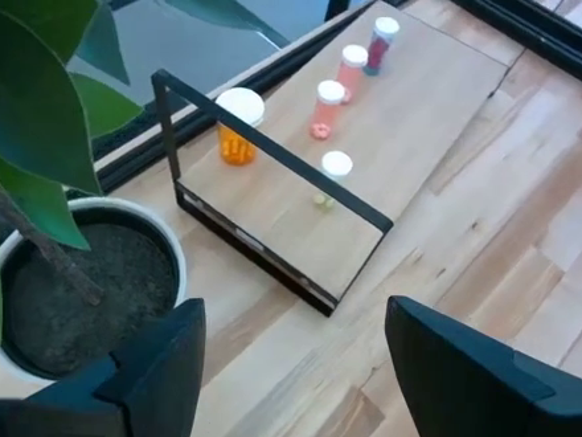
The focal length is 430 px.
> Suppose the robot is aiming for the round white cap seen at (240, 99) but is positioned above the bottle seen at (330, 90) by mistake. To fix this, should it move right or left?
left
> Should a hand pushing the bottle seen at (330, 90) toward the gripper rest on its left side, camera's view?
no
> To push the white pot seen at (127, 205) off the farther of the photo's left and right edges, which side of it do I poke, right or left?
left
